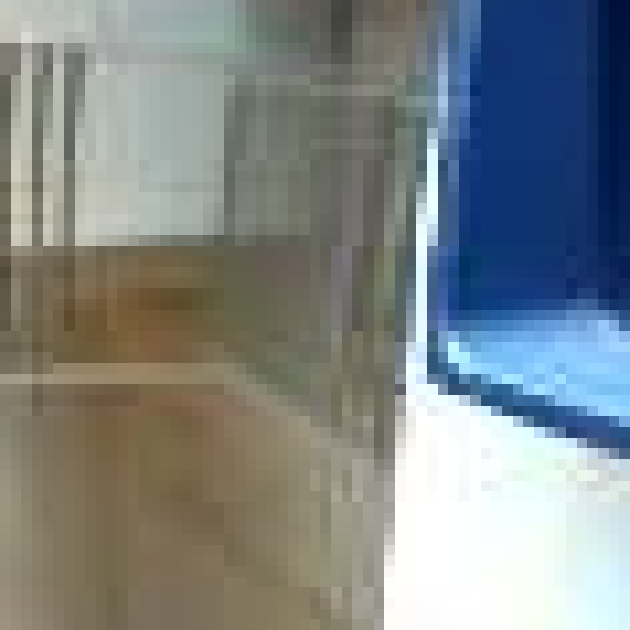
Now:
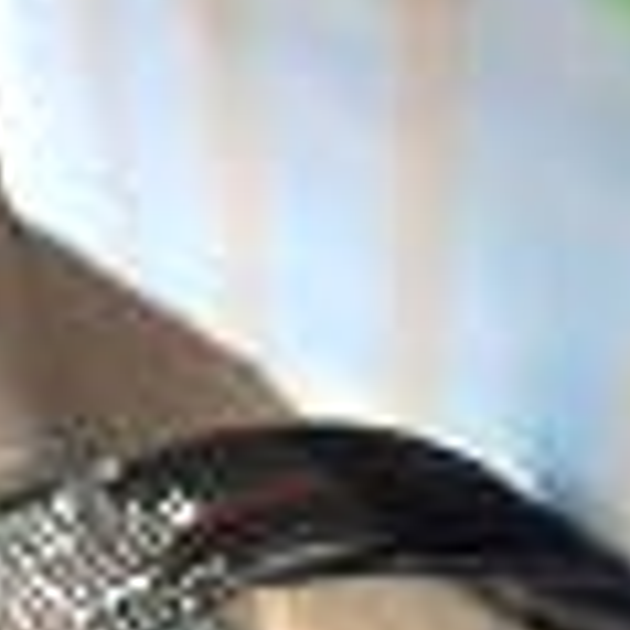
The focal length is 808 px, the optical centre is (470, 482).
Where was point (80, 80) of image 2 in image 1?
[528, 604]
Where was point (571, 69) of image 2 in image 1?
out of view
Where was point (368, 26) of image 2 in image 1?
out of view
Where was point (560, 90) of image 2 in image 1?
out of view
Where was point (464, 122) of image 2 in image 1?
out of view
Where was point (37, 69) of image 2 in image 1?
[480, 579]
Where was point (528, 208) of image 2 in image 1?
out of view
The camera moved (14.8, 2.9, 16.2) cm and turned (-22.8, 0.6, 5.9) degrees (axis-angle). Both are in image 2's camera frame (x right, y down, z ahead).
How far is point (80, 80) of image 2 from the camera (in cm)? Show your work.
Match in image 1: (528, 604)
Lens distortion: too large to triangulate
Depth ~ 22.8 cm
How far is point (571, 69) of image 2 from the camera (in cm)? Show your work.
Match in image 1: out of view, so can't triangulate
Depth ~ 13.0 cm
